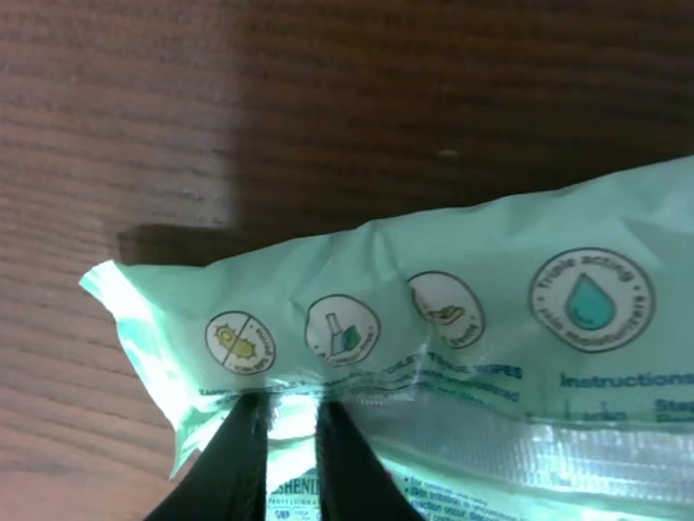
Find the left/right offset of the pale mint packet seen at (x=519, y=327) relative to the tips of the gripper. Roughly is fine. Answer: 39 mm to the right.
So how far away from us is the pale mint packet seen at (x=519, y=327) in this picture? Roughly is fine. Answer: 79 mm.
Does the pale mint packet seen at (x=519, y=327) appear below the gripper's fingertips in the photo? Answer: No.
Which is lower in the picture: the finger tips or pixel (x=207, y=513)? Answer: Pixel (x=207, y=513).
